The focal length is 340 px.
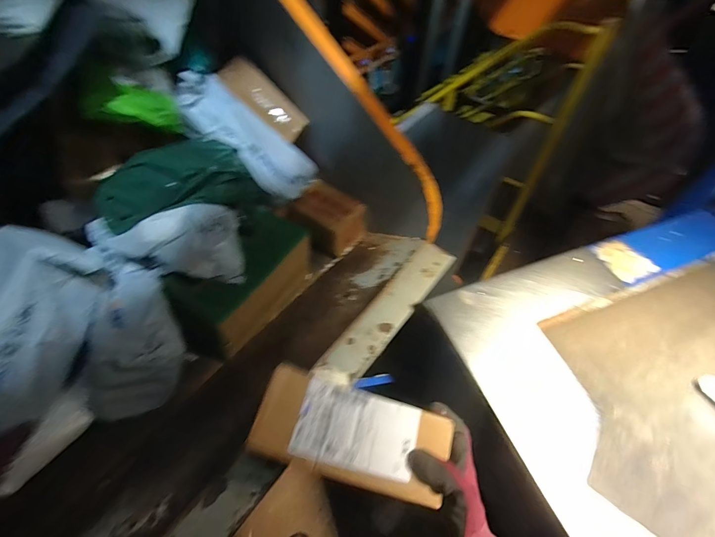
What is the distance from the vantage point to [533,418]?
52.3cm

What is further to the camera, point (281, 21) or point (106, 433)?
point (281, 21)

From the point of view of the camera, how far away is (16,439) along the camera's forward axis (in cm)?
43.4

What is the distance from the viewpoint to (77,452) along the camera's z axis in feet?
1.797

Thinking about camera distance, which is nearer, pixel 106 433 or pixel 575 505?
pixel 575 505

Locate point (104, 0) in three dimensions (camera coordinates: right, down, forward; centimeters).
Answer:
(-30.4, -32.2, 40.5)

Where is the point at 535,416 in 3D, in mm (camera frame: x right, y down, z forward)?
(278, 231, 525)

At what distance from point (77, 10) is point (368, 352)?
59.3cm

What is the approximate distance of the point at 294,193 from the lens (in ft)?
2.326

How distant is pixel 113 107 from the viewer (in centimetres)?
49.8

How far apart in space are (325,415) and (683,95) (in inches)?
81.63

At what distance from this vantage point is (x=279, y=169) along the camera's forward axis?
699 millimetres

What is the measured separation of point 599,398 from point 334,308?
47.5 centimetres

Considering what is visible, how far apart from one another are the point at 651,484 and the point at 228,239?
74.3 cm

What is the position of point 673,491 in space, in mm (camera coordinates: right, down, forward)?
(446, 315, 476)

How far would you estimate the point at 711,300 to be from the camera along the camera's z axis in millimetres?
685

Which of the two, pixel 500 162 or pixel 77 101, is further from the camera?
pixel 500 162

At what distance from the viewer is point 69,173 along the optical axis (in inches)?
22.25

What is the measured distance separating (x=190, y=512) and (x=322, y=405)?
0.840ft

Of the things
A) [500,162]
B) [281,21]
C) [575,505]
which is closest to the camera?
[575,505]

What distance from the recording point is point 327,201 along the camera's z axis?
2.634 feet

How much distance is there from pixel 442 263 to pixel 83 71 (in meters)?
0.655

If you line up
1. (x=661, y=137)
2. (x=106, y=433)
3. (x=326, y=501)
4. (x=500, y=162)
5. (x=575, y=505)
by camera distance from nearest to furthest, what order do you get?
(x=575, y=505) < (x=106, y=433) < (x=326, y=501) < (x=500, y=162) < (x=661, y=137)
